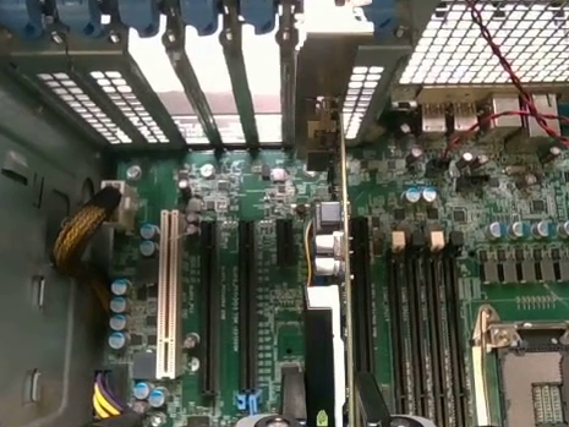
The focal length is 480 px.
Operator: which of the point at (333,75) and the point at (545,302) does the camera see from farther away
Answer in a sentence.
Robot: The point at (545,302) is further away.
Operator: How far is the point at (104,248) from me, looking through this camera? A rough figure will do. Answer in a sentence.
Robot: It's about 26 centimeters away.
Operator: Is it the point at (215,357) or the point at (11,53) that's closer to the camera? Tell me briefly.
Robot: The point at (11,53), by the look of it.
Operator: Quick one: depth of the point at (494,236)? A rough figure will do. Answer in a sentence.
Robot: I'd say 26 centimeters.
Operator: Range to the point at (187,356)? A rough figure will do. Answer in a sentence.
Robot: It's about 25 centimeters away.
Operator: What's the spatial distance between the point at (187,356) and the point at (11,53)? A rough figure will do. Tell me briefly.
Robot: Close to 16 centimeters.
